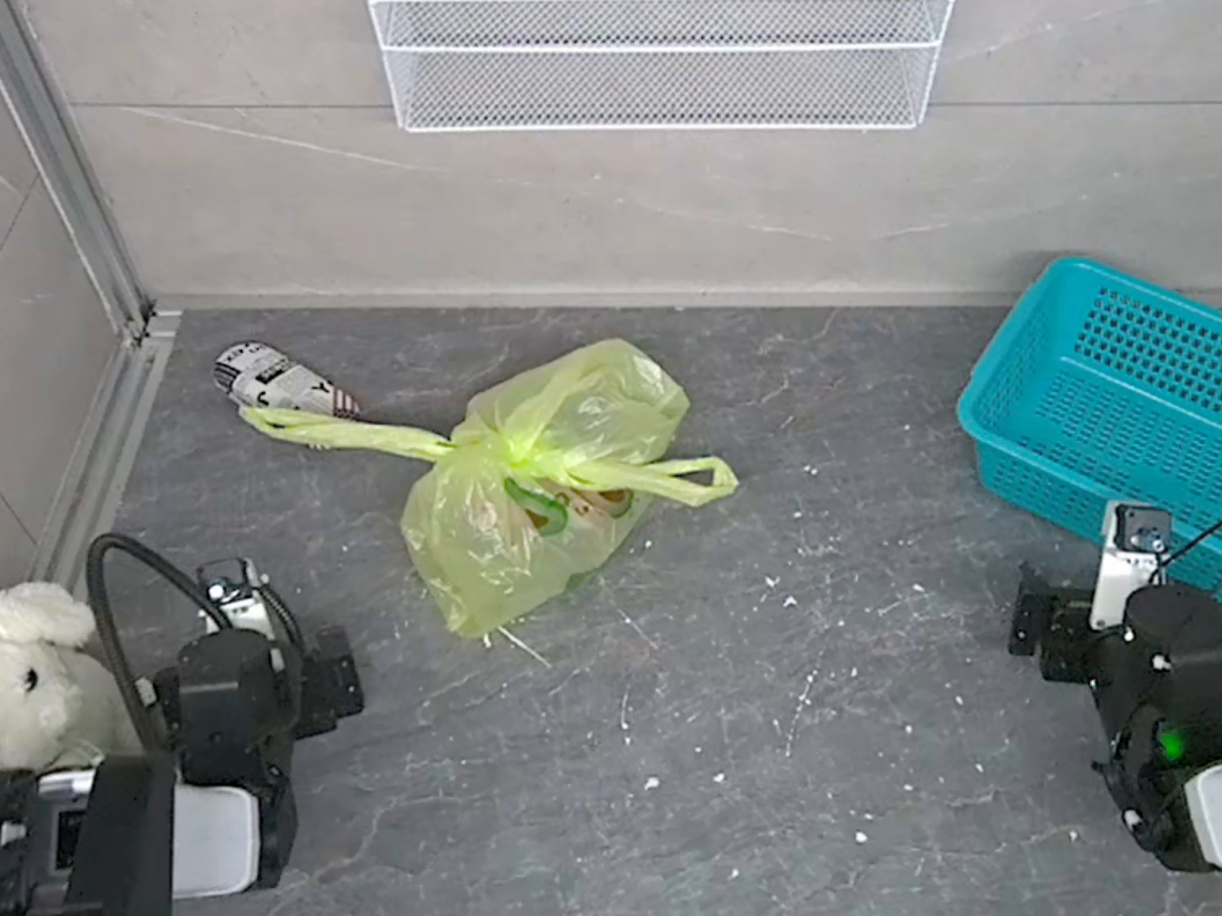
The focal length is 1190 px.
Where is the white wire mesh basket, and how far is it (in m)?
(807, 33), 0.900 m
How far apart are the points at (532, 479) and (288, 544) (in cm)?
25.2
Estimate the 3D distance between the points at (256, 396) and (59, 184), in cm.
26.9
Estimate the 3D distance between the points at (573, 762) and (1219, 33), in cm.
82.7
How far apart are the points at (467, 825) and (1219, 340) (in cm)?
78.2
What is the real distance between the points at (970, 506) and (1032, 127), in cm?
35.6
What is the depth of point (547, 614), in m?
1.00
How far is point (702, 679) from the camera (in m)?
0.96
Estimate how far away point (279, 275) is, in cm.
124.6
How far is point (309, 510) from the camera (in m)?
1.08
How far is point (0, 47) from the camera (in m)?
1.00
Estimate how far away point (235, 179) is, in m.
1.15
